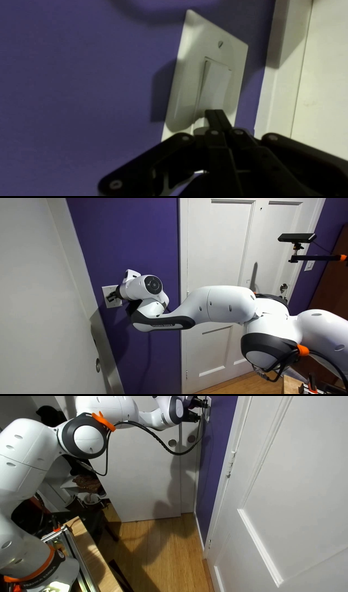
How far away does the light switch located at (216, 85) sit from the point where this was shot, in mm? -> 174 mm
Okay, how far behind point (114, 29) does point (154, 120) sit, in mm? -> 25 mm
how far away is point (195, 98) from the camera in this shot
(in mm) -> 161 mm
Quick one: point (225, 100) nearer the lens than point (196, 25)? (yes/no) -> No
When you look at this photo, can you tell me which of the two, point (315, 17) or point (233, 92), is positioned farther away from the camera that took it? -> Point (315, 17)
